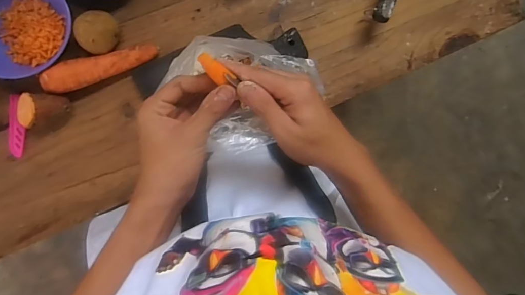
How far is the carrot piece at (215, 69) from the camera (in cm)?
33.8
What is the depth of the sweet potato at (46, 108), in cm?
53.4
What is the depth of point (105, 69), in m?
0.535
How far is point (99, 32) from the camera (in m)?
0.523
